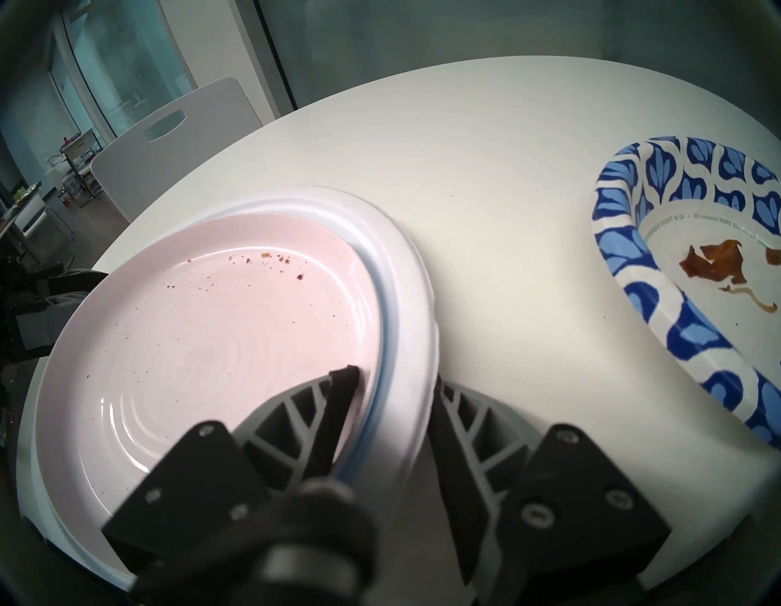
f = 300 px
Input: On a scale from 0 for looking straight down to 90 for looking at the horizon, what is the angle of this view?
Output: 40°.
